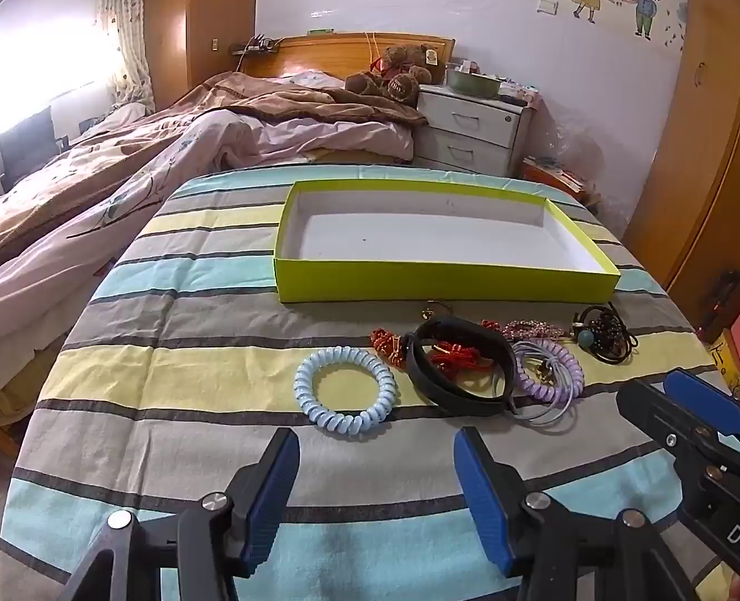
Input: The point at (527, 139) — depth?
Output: approximately 137.3cm
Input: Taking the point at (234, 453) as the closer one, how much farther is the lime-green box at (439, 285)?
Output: approximately 8.6cm
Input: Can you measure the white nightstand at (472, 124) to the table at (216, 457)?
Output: approximately 129.8cm
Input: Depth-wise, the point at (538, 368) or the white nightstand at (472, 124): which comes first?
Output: the point at (538, 368)
